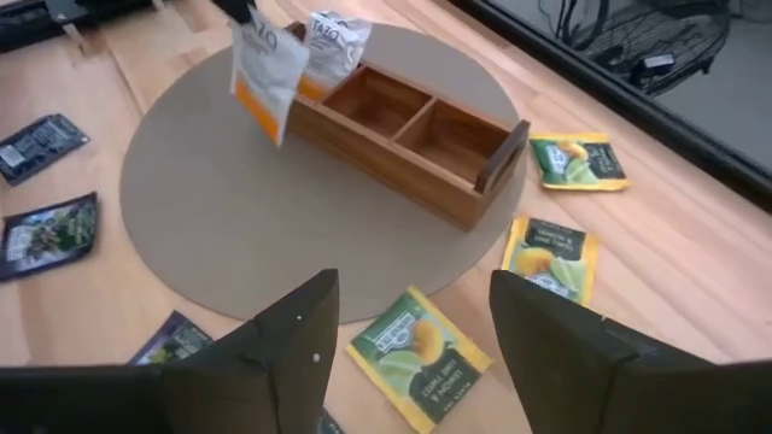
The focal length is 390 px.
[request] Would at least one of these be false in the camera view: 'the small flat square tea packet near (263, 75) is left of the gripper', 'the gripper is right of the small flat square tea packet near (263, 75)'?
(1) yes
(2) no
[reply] (2)
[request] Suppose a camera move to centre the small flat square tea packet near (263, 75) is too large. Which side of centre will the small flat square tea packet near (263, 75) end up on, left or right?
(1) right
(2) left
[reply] (1)
